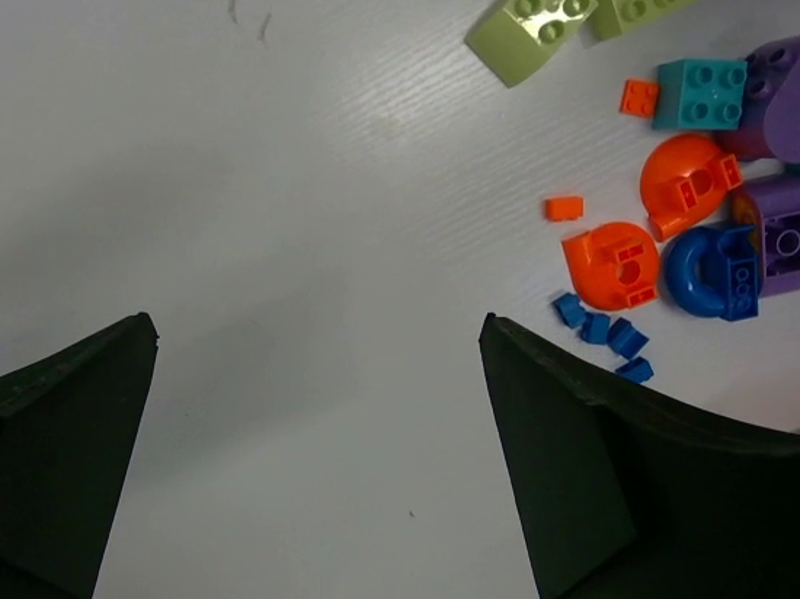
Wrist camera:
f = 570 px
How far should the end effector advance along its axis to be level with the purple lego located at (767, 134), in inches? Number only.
5.0

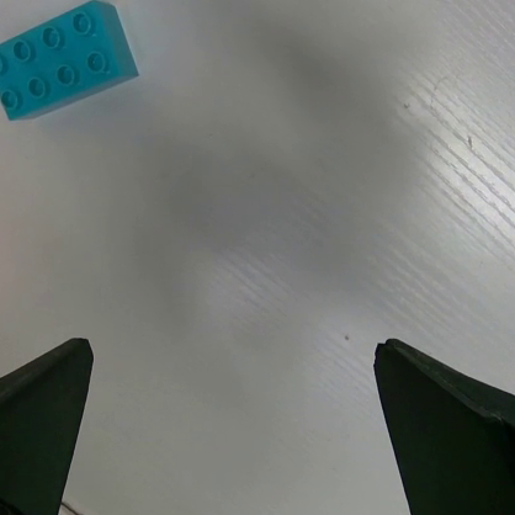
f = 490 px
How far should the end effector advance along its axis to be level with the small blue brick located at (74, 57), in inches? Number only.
5.1

